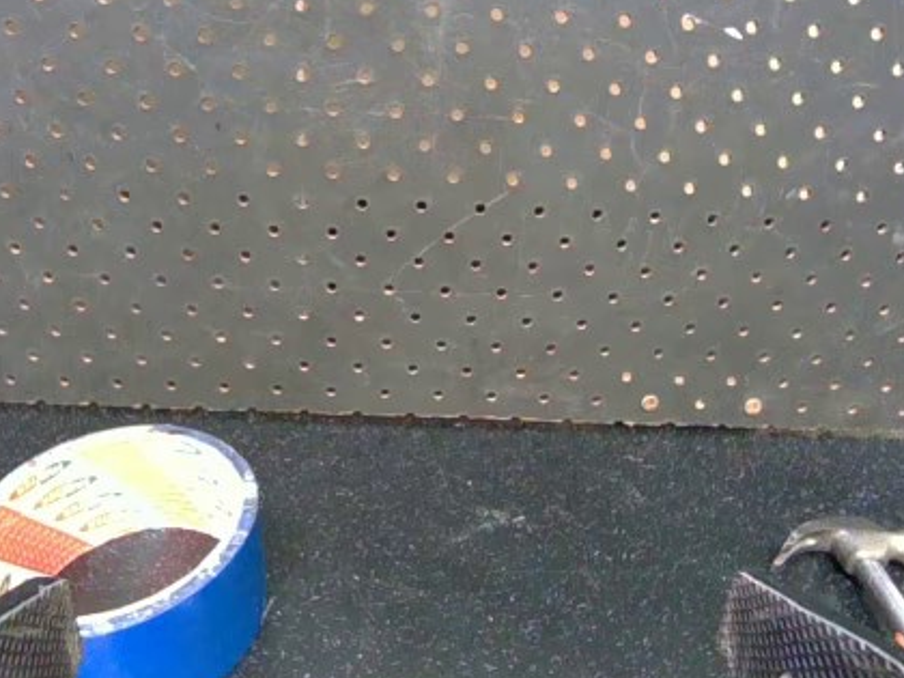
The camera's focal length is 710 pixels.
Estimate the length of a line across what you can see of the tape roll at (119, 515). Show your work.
Actual size ≈ 9.5 cm
Edges: (40, 454), (221, 676)
Size in pixels = √((221 − 40)² + (676 − 454)²) = 286 px
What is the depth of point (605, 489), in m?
0.312
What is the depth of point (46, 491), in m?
0.239
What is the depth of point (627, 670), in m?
0.239
